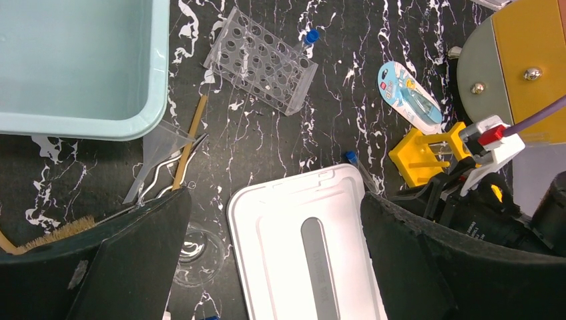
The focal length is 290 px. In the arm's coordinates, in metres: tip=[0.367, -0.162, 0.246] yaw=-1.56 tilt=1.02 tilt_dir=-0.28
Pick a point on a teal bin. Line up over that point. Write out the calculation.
Teal bin: pixel (159, 67)
Going straight down, the gripper lands at: (196, 190)
Offset right in the image ≈ -0.054 m
Offset up in the image ≈ 0.090 m
Image right, in the arm's axes = (cos(yaw), sin(yaw)) = (cos(-1.56), sin(-1.56)) = (0.011, -1.000)
Image up, in the arm's axes = (-sin(yaw), cos(yaw)) = (1.000, 0.011)
Move = offset right × image right + offset up × image up = -0.054 × (0.011, -1.000) + 0.090 × (1.000, 0.011) = (0.089, 0.055) m
Goal = tip + move = (0.367, -0.162) + (0.089, 0.055) = (0.456, -0.107) m
Length of the move = √(0.089² + 0.055²) = 0.105 m
Lined up to begin with (within 0.02 m)? 0.105 ≥ 0.02, so no
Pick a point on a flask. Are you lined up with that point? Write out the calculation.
Flask: pixel (196, 247)
Going straight down, the gripper lands at: (196, 190)
Offset right in the image ≈ 0.002 m
Offset up in the image ≈ -0.070 m
Image right, in the arm's axes = (cos(yaw), sin(yaw)) = (cos(-1.56), sin(-1.56)) = (0.011, -1.000)
Image up, in the arm's axes = (-sin(yaw), cos(yaw)) = (1.000, 0.011)
Move = offset right × image right + offset up × image up = 0.002 × (0.011, -1.000) + (-0.070) × (1.000, 0.011) = (-0.070, -0.003) m
Goal = tip + move = (0.367, -0.162) + (-0.070, -0.003) = (0.297, -0.165) m
Length of the move = √((-0.070)² + (-0.003)²) = 0.070 m
Lined up (within 0.02 m)? 0.070 ≥ 0.02, so no
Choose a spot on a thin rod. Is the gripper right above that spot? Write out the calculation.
Thin rod: pixel (189, 137)
Going straight down, the gripper lands at: (196, 190)
Offset right in the image ≈ -0.012 m
Offset up in the image ≈ 0.062 m
Image right, in the arm's axes = (cos(yaw), sin(yaw)) = (cos(-1.56), sin(-1.56)) = (0.011, -1.000)
Image up, in the arm's axes = (-sin(yaw), cos(yaw)) = (1.000, 0.011)
Move = offset right × image right + offset up × image up = -0.012 × (0.011, -1.000) + 0.062 × (1.000, 0.011) = (0.062, 0.013) m
Goal = tip + move = (0.367, -0.162) + (0.062, 0.013) = (0.429, -0.149) m
Length of the move = √(0.062² + 0.013²) = 0.063 m
Lined up (within 0.02 m)? 0.063 ≥ 0.02, so no
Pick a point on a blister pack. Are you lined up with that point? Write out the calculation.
Blister pack: pixel (409, 93)
Going straight down, the gripper lands at: (196, 190)
Offset right in the image ≈ 0.347 m
Offset up in the image ≈ 0.164 m
Image right, in the arm's axes = (cos(yaw), sin(yaw)) = (cos(-1.56), sin(-1.56)) = (0.011, -1.000)
Image up, in the arm's axes = (-sin(yaw), cos(yaw)) = (1.000, 0.011)
Move = offset right × image right + offset up × image up = 0.347 × (0.011, -1.000) + 0.164 × (1.000, 0.011) = (0.168, -0.345) m
Goal = tip + move = (0.367, -0.162) + (0.168, -0.345) = (0.535, -0.507) m
Length of the move = √(0.168² + (-0.345)²) = 0.384 m
Lined up (within 0.02 m)? 0.384 ≥ 0.02, so no
